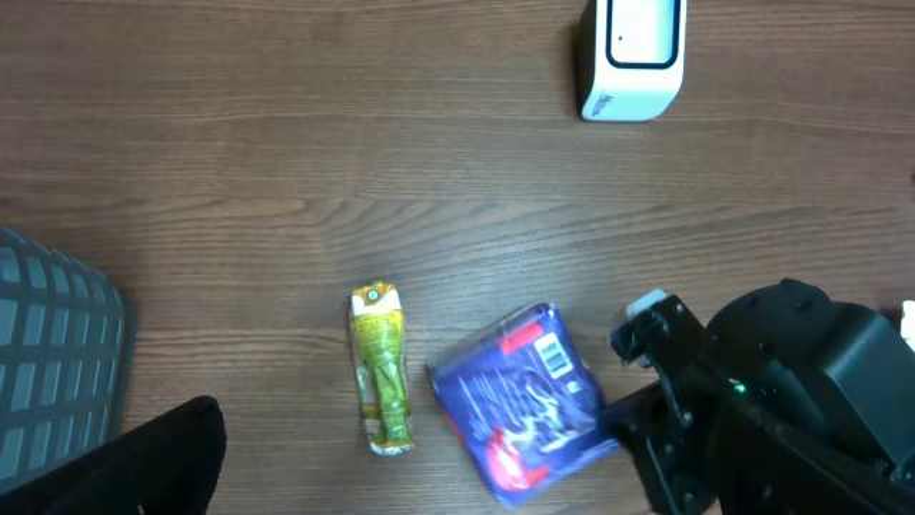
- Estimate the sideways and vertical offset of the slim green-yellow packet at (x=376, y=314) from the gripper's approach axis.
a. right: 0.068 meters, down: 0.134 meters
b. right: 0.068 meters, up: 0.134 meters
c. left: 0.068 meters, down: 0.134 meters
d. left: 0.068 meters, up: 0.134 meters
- c. left: 0.068 meters, down: 0.134 meters
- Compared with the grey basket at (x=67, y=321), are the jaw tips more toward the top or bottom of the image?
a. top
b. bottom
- b. bottom
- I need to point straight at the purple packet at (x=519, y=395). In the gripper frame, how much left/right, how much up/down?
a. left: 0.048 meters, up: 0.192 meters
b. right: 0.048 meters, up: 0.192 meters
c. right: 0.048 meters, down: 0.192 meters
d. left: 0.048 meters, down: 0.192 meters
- c. right: 0.048 meters, down: 0.192 meters
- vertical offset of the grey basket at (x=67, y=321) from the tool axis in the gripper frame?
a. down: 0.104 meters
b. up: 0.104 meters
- a. down: 0.104 meters
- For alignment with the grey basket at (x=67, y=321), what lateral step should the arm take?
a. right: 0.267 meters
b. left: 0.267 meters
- b. left: 0.267 meters
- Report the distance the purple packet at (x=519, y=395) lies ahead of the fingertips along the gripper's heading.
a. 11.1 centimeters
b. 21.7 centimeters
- b. 21.7 centimeters
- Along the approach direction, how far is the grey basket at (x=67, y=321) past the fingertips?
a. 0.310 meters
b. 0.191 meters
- b. 0.191 meters
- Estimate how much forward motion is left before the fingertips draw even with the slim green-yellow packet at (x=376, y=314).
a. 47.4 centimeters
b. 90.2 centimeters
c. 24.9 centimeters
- c. 24.9 centimeters
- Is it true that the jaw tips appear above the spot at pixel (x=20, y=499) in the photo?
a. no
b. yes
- b. yes
